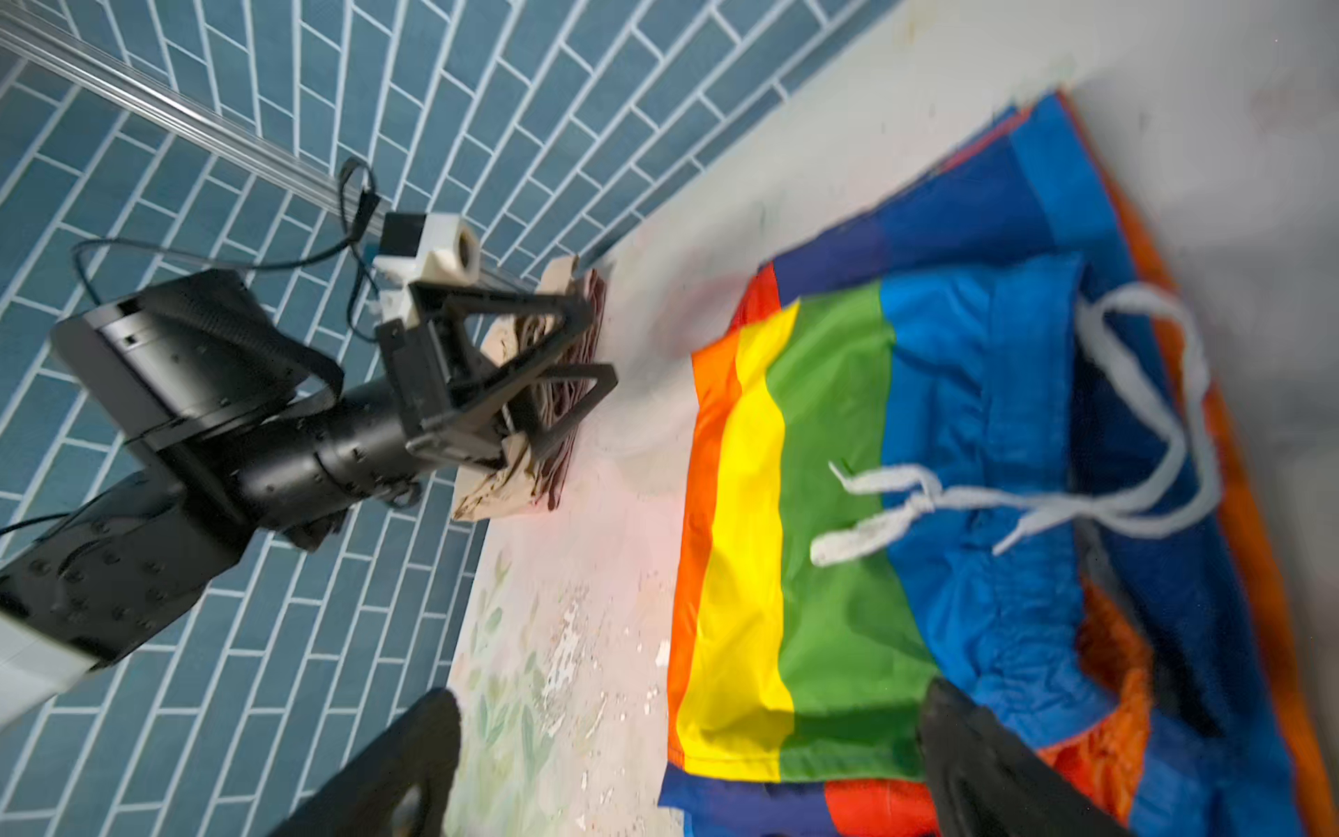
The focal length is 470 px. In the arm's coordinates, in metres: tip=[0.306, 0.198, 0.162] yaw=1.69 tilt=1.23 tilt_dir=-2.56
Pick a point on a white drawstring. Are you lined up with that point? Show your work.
White drawstring: pixel (1118, 510)
Spot straight below the gripper: (1013, 717)
Offset right in the picture ≈ 0.062 m
Offset up in the picture ≈ 0.050 m
Picture right, in the arm's axes = (cos(yaw), sin(yaw)) = (cos(1.69), sin(1.69)) = (-0.119, 0.993)
Picture up, in the arm's axes = (-sin(yaw), cos(yaw)) = (-0.993, -0.119)
Move = offset right × picture right + offset up × picture up = 0.062 × (-0.119, 0.993) + 0.050 × (-0.993, -0.119) = (-0.057, 0.056) m
Target = tip + move = (0.306, 0.198) + (-0.057, 0.056) = (0.249, 0.254) m
Distance to move = √((-0.057)² + 0.056²) = 0.080 m
Lined up (within 0.02 m)? 0.080 ≥ 0.02, so no
